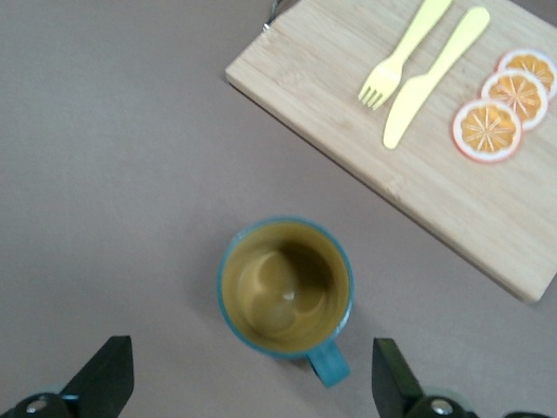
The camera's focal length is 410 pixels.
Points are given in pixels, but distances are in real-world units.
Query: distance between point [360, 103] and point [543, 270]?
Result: 8.1in
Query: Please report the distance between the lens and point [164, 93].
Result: 15.3in
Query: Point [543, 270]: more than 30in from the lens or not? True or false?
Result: False
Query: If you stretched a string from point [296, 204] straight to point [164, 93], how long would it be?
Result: 6.6in
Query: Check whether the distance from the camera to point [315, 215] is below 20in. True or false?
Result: True
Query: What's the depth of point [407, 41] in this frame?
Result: 14.7in
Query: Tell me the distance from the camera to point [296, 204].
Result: 14.1in
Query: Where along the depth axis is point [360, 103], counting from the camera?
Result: 14.4in
